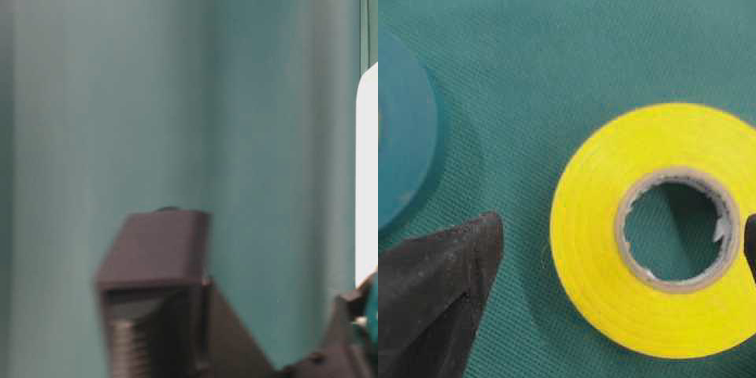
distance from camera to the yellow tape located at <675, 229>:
212 millimetres
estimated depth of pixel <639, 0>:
222 millimetres
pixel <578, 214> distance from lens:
193 millimetres
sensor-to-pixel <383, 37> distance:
205 millimetres
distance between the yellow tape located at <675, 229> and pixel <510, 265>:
52 millimetres
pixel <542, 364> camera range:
208 millimetres
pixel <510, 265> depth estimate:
213 millimetres
